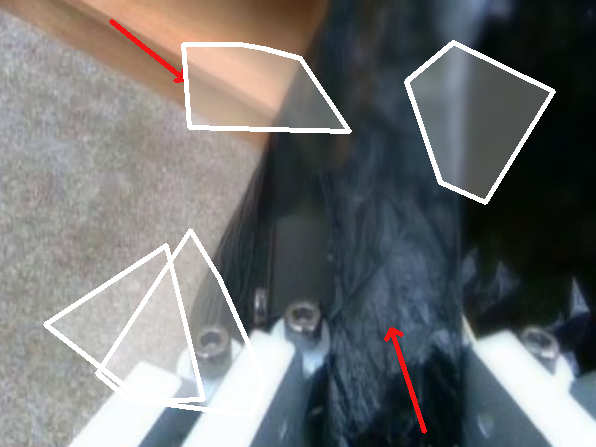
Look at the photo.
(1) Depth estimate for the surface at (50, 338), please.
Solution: Close to 16.6 inches.
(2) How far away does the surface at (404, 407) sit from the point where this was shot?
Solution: 3.2 inches, roughly.
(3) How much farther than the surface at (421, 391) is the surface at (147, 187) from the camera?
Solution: Around 17.8 inches, I think.
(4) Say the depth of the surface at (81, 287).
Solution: Maybe 17.8 inches.
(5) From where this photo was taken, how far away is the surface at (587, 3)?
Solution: That's 6.9 inches.
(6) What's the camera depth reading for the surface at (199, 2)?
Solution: 23.8 inches, roughly.
